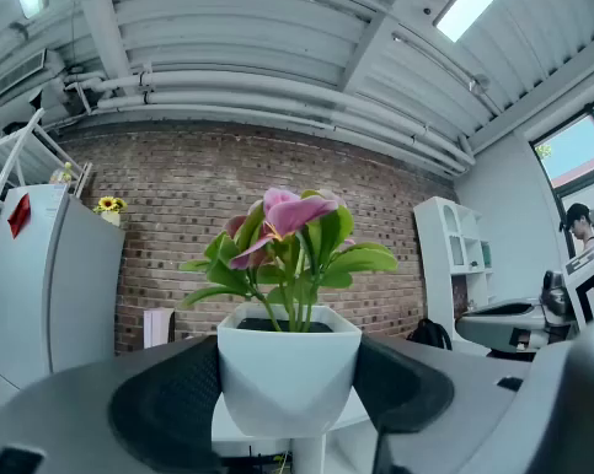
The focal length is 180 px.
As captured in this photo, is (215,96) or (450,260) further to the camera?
(450,260)

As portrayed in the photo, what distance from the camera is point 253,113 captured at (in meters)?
1.30

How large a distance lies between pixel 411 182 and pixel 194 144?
7.327 ft

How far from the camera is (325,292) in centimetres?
122.5

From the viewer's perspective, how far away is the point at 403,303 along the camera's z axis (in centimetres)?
140.6

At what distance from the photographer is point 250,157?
4.477 ft

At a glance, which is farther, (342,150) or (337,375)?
(342,150)

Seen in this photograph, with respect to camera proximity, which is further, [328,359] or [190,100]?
[190,100]

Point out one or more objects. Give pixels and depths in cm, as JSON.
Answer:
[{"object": "white pot", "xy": [289, 378], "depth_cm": 7.1}]

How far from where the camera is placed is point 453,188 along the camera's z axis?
233.4 cm

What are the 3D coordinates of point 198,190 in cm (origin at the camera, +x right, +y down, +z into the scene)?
(-67.1, -32.0, 116.7)

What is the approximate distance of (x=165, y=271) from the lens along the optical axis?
96.1 cm

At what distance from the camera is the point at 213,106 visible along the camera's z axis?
3.897 feet

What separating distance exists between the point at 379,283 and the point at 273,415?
150.2cm

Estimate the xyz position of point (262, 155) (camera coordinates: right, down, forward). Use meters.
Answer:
(-0.273, -0.656, 1.406)

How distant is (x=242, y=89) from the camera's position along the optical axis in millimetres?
1212

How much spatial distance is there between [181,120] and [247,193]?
93.3cm

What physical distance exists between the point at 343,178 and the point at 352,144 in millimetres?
521
